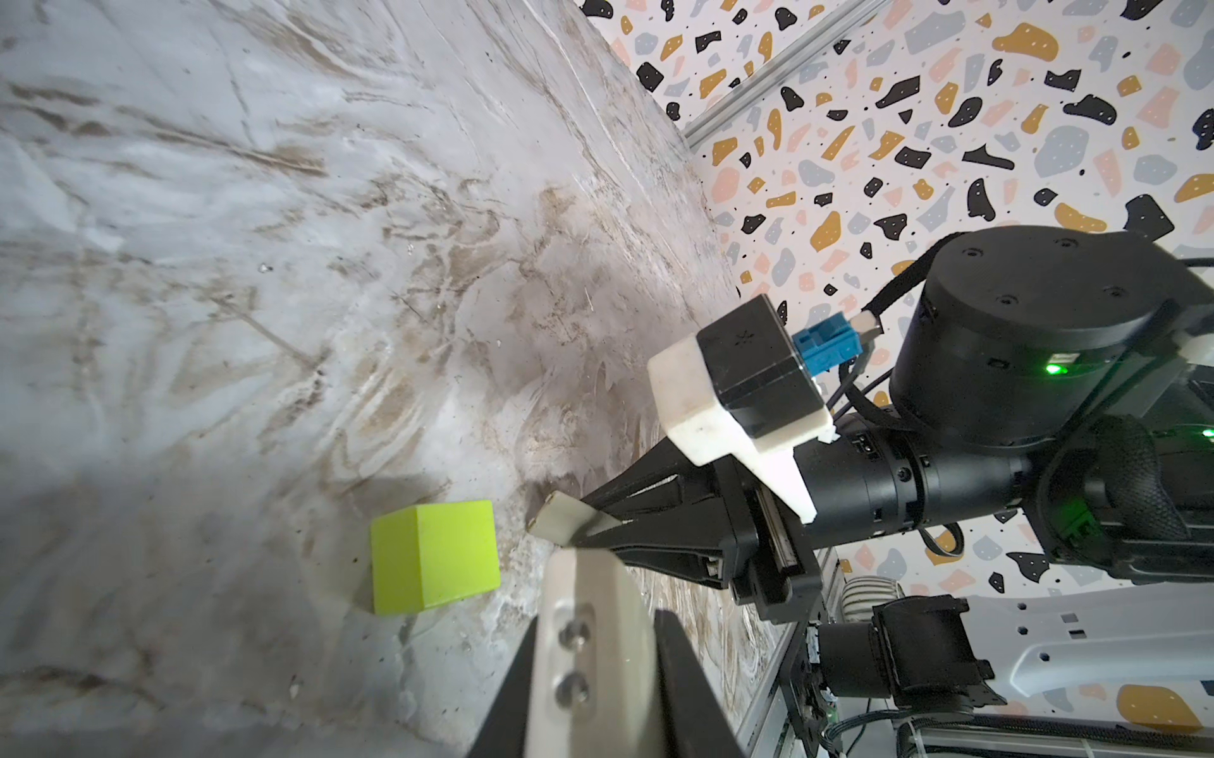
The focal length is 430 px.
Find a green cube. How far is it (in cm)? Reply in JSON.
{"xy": [432, 543], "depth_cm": 13.5}
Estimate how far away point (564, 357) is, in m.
0.273
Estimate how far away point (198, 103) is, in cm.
14.8
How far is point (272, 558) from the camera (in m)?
0.126
